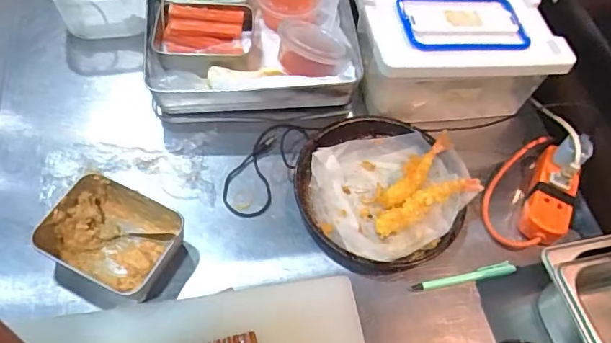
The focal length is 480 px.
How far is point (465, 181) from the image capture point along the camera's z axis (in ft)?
1.888

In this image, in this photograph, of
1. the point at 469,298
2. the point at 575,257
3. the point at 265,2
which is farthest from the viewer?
the point at 265,2

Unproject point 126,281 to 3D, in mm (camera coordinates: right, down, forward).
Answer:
(-196, 120, 523)

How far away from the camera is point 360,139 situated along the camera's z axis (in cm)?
64.3

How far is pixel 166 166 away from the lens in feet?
1.973

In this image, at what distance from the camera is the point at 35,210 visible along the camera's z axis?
1.831 ft

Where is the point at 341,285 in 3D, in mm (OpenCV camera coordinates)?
(39, 123, 514)

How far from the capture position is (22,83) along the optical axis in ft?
2.148

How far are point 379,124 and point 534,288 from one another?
11.09 inches

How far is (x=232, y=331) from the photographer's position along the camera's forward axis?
49.6cm

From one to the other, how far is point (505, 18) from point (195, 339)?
1.764 ft

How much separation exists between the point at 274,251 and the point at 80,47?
0.422m

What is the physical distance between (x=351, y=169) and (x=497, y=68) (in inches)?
8.46

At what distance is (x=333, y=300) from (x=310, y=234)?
0.092m

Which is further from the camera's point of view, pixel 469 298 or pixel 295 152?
pixel 295 152

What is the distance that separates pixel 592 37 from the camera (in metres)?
0.626

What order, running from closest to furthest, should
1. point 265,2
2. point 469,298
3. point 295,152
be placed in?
point 469,298 → point 295,152 → point 265,2

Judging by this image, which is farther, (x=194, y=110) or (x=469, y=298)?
(x=194, y=110)

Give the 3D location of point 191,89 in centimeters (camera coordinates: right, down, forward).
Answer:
(-14.3, -10.3, 59.9)

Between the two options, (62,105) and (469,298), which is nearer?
(469,298)

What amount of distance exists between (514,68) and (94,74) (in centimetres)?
55.7

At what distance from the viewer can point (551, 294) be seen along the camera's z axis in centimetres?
53.0

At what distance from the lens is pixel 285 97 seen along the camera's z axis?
0.630 m
